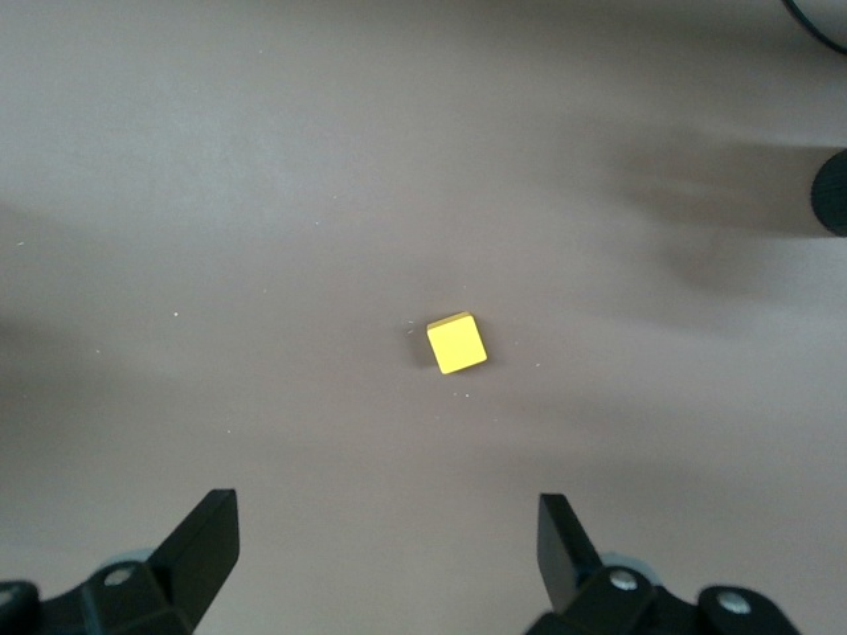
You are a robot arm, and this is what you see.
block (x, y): (455, 344)
